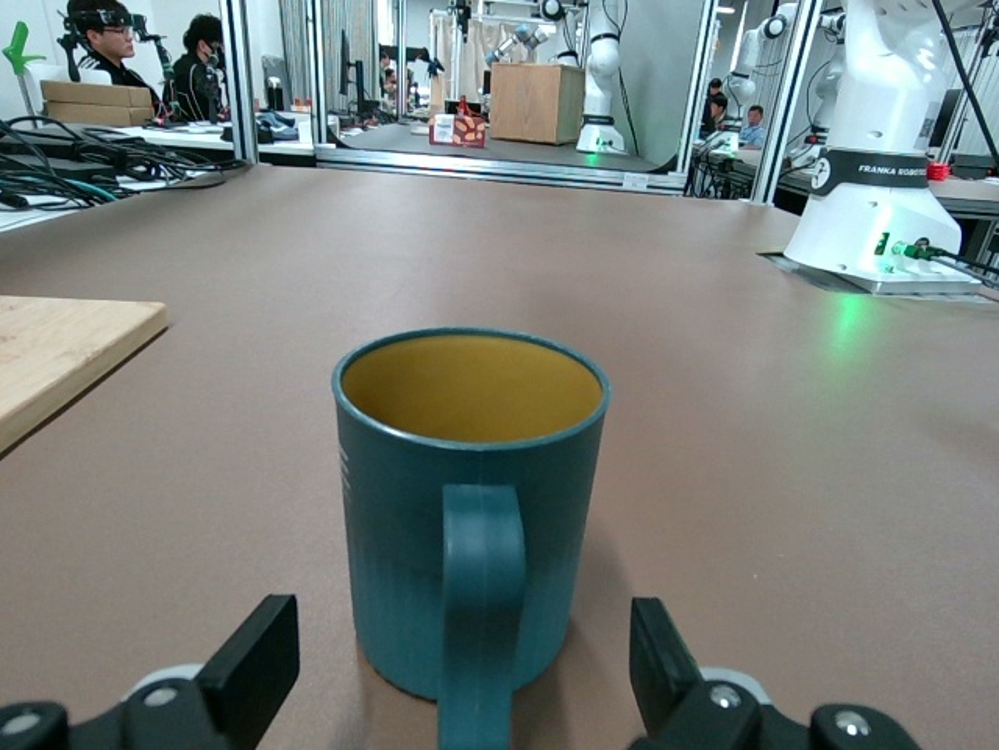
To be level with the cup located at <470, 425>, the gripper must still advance 6 centimeters.
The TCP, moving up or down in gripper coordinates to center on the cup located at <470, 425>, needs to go 4 centimeters up.
